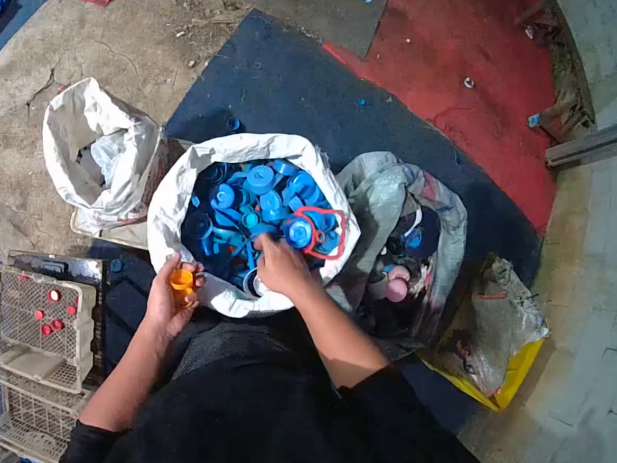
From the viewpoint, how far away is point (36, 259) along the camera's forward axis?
0.815 metres

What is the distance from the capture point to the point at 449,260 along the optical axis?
88.4cm

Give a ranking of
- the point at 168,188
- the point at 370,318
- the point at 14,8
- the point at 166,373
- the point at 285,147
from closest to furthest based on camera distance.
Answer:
the point at 166,373 < the point at 168,188 < the point at 285,147 < the point at 370,318 < the point at 14,8

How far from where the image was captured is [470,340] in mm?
1075

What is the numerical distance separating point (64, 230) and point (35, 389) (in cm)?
76.3

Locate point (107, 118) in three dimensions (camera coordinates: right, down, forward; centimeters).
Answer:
(-46.2, -26.9, 62.2)

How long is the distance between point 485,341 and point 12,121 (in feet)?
7.709

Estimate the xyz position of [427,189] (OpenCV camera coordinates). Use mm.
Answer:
(330, -105, 841)

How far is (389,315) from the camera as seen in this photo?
0.881m

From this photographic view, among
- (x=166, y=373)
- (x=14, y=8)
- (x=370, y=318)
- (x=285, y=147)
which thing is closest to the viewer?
(x=166, y=373)

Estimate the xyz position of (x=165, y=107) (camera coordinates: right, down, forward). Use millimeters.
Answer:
(-640, -578, 1310)

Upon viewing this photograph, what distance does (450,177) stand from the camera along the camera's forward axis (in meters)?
1.631

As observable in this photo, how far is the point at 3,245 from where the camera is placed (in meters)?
1.091

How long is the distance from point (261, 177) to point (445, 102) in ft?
5.329

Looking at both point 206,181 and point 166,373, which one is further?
point 206,181

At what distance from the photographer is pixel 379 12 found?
1.739 meters

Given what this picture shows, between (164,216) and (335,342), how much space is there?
358 millimetres

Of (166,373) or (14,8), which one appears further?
(14,8)

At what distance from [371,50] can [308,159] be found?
56.80 inches

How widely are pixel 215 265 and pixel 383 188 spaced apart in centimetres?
43.9

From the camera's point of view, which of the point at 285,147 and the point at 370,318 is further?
the point at 370,318

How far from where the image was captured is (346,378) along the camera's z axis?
17.74 inches

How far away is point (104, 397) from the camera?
356 mm
